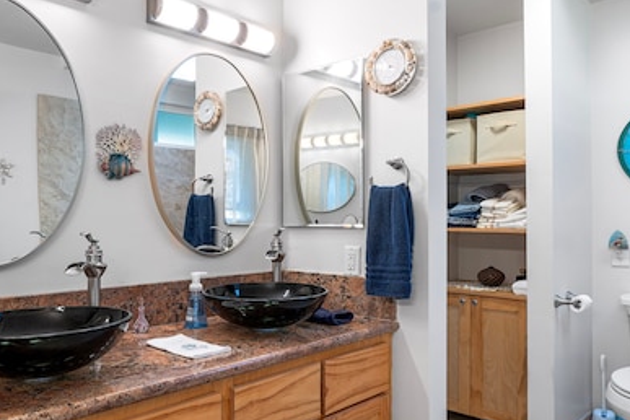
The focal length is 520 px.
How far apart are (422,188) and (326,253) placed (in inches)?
22.3

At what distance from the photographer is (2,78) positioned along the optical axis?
1.64 m

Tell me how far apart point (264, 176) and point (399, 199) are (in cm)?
72

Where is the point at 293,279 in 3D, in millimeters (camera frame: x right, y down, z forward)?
(-103, 328, 2480)

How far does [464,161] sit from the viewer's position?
11.2ft

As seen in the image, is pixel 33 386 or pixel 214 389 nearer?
pixel 33 386

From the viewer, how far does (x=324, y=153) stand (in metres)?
2.39

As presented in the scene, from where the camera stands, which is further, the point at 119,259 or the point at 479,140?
the point at 479,140

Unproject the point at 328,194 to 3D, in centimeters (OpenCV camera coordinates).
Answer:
(6, -7, 238)

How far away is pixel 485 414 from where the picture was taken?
3149 millimetres

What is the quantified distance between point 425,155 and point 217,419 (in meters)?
1.22

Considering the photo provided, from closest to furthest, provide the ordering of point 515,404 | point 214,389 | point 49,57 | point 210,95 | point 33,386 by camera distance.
point 33,386
point 214,389
point 49,57
point 210,95
point 515,404

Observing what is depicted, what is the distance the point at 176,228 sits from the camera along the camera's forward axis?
2090 mm

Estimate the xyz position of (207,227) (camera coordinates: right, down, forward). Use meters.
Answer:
(-0.46, 0.07, 2.22)

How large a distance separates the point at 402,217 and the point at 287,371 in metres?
0.73

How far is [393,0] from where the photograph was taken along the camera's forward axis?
216cm

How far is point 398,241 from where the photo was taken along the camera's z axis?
2017 millimetres

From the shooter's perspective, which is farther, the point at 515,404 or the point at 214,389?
the point at 515,404

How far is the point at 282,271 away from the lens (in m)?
2.48

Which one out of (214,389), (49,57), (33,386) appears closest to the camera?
(33,386)

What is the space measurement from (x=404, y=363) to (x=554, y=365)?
1.20 m

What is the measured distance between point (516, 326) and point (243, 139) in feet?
6.14

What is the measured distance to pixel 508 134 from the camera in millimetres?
3178
